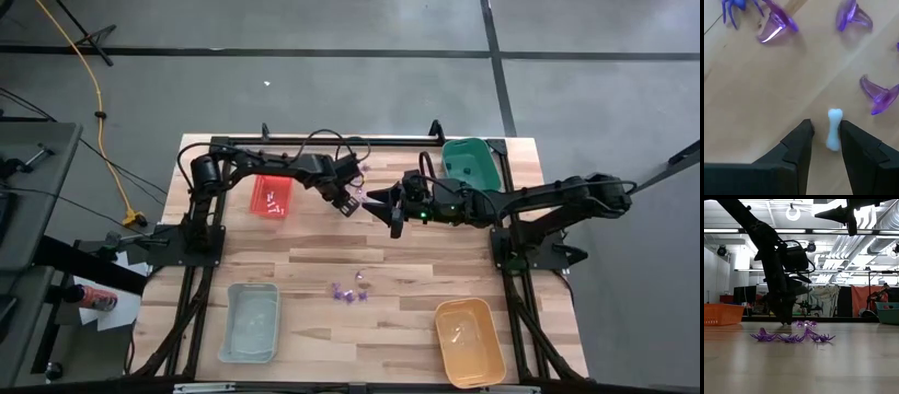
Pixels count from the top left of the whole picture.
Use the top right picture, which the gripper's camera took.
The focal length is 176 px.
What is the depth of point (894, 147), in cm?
11.5
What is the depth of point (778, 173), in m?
0.035
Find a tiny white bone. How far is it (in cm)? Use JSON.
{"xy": [833, 130], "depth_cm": 11.0}
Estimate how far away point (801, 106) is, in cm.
10.7
